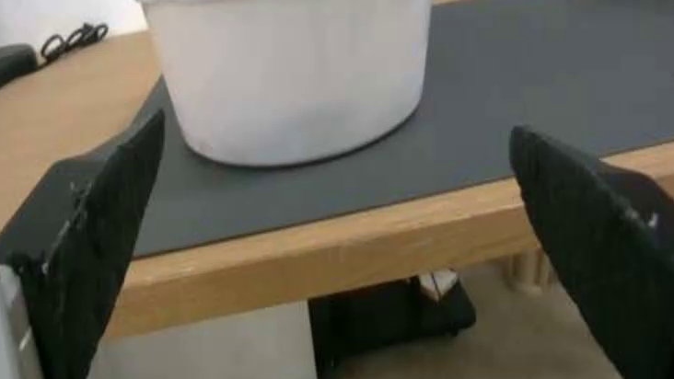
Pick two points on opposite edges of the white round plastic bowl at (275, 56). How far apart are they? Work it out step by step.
True span: about 18.8 cm
Edge pixels: (166, 80), (429, 24)
Apparent span = sqrt((429 - 166)^2 + (80 - 24)^2) = 269 px
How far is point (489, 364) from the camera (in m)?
1.14
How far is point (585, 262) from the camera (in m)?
0.10
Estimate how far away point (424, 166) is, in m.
0.29
